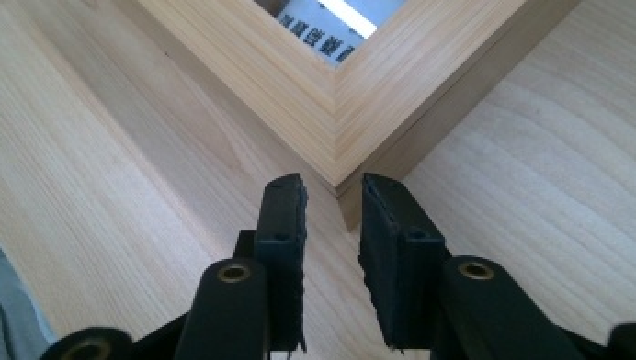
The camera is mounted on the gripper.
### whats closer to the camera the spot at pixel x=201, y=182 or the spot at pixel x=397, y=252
the spot at pixel x=397, y=252

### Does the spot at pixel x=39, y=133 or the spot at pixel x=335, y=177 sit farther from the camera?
the spot at pixel x=39, y=133

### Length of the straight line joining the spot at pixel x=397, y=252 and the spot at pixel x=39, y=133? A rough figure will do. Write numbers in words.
nine inches

